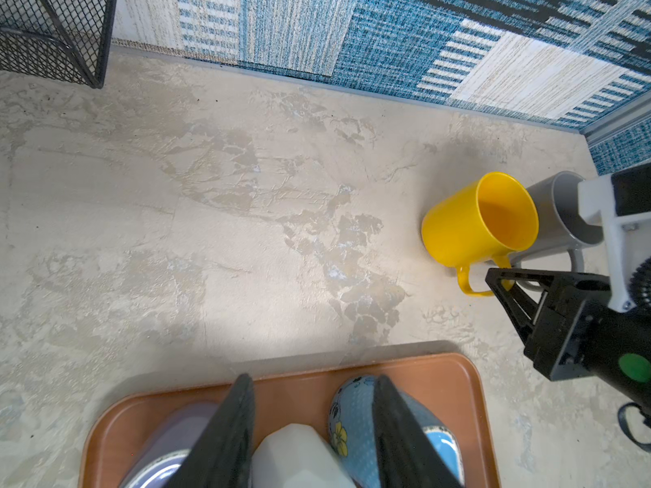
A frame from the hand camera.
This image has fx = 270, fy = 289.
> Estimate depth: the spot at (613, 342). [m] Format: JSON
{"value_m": 0.184}
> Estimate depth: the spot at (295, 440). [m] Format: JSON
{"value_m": 0.232}
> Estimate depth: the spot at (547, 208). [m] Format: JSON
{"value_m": 0.284}
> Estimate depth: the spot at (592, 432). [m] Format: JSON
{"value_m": 0.367}
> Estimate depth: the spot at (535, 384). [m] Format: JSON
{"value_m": 0.360}
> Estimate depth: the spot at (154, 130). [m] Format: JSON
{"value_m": 0.294}
